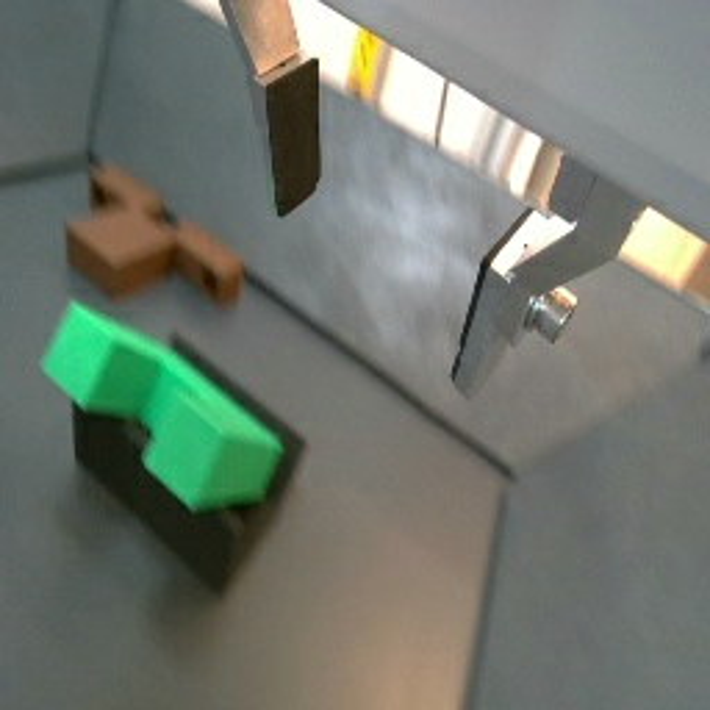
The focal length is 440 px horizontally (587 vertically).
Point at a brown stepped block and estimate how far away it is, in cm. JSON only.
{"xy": [123, 253], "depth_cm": 37.6}
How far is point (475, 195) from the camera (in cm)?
46.2
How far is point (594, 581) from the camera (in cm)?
28.0
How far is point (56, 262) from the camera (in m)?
0.388
